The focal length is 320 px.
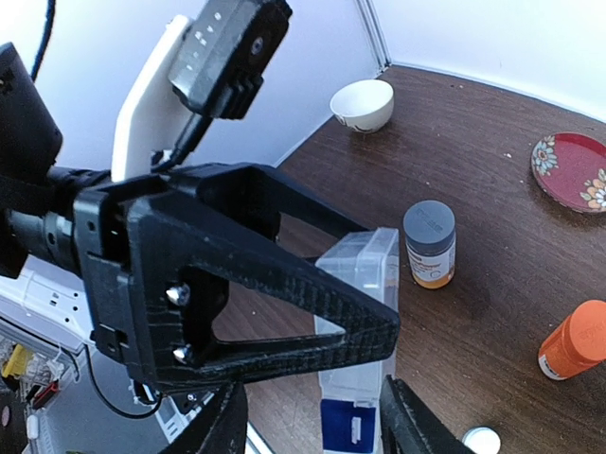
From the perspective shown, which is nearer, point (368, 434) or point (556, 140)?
point (368, 434)

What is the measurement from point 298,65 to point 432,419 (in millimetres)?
665

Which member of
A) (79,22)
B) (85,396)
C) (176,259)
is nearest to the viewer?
(176,259)

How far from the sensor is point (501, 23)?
0.430 meters

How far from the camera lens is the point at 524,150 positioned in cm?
41.6

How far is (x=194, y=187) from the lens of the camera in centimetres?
10.9

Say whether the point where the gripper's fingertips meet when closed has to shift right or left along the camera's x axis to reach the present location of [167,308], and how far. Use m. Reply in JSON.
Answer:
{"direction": "left", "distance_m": 0.040}

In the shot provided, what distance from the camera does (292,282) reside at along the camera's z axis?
0.271ft

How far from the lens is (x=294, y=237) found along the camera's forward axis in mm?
494

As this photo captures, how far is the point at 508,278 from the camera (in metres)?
0.328

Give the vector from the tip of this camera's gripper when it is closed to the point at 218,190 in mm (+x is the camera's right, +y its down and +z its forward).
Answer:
(-38, -68, 35)

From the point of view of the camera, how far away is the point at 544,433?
0.214 metres

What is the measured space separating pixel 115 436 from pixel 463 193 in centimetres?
67.0

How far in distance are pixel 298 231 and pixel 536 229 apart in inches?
13.65

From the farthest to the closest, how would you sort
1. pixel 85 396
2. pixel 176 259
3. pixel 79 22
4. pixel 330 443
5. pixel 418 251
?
1. pixel 85 396
2. pixel 79 22
3. pixel 418 251
4. pixel 330 443
5. pixel 176 259

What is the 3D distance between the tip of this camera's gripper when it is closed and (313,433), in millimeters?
288

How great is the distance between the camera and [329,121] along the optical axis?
2.101 ft

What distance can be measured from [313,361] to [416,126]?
0.532 metres

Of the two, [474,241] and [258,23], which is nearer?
[258,23]

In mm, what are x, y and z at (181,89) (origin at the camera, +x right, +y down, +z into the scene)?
(-44, -47, 99)

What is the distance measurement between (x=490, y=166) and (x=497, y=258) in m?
0.156

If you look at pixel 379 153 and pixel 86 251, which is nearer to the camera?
pixel 86 251

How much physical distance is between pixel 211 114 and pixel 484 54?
0.638 metres

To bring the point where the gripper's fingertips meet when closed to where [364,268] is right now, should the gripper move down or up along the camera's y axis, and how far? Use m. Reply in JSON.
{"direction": "up", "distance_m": 0.041}

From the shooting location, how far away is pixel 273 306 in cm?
43.6

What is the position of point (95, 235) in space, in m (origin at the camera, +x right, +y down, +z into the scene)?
(-0.063, 0.003, 0.081)

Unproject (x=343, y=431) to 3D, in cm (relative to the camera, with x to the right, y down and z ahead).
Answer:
(1.3, 7.5, 9.9)
